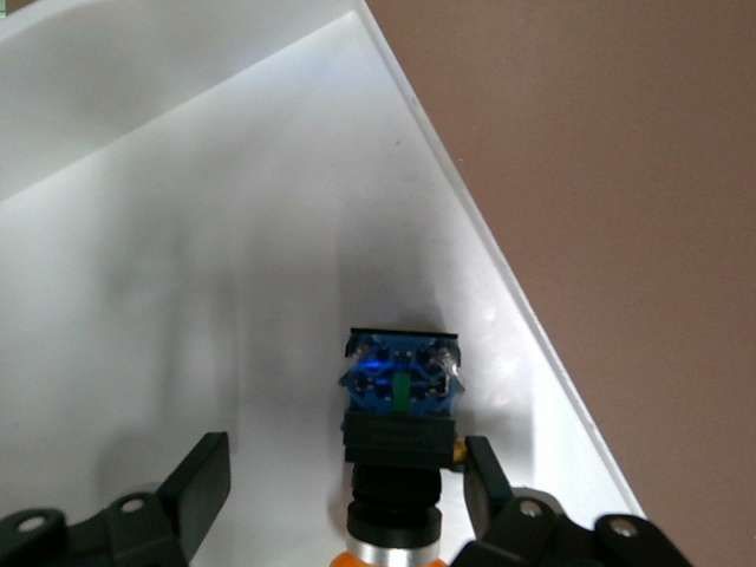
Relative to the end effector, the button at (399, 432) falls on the right.
